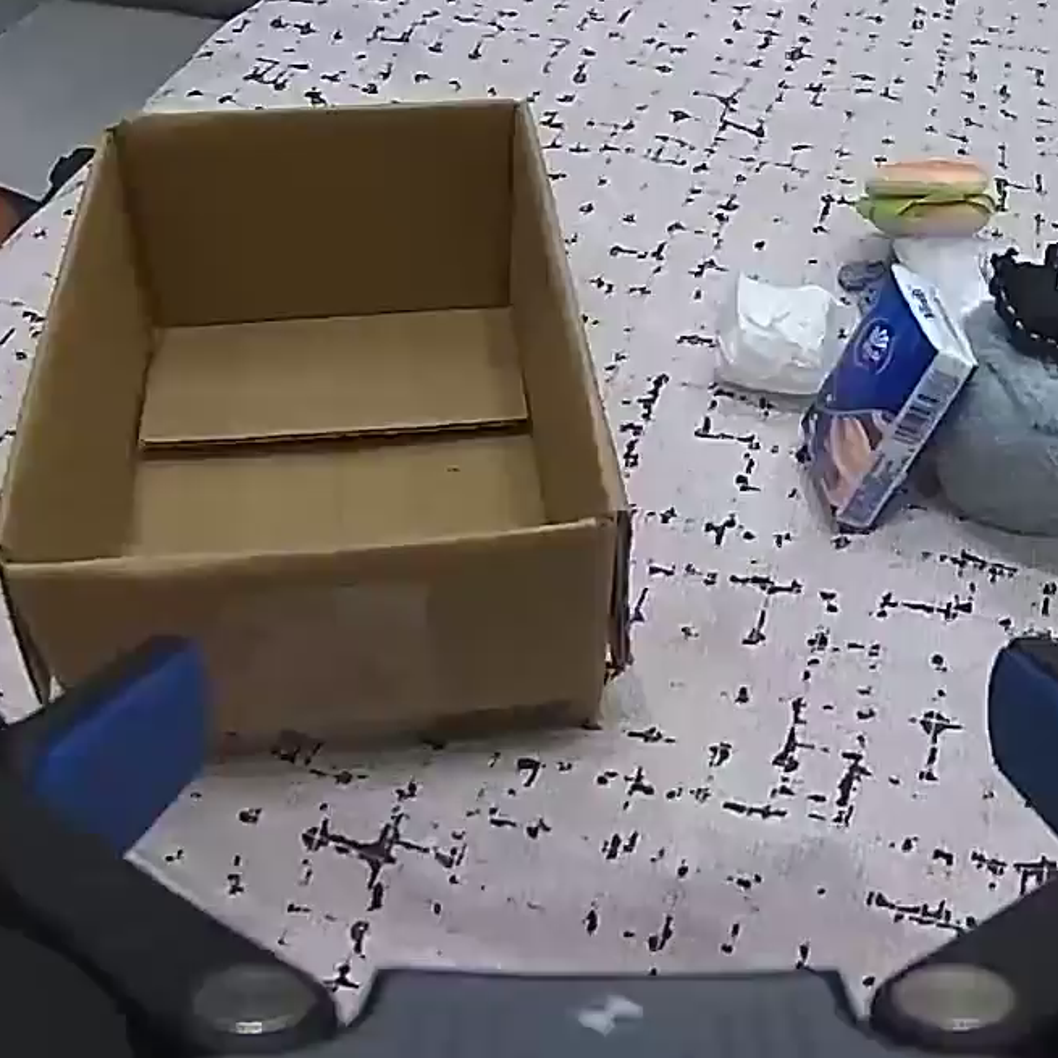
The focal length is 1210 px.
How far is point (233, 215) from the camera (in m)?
0.43
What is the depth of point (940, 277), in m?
0.43
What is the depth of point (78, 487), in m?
0.33
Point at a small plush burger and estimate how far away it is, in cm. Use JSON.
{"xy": [918, 197], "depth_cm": 45.3}
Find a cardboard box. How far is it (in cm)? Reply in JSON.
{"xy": [315, 430], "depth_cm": 42.0}
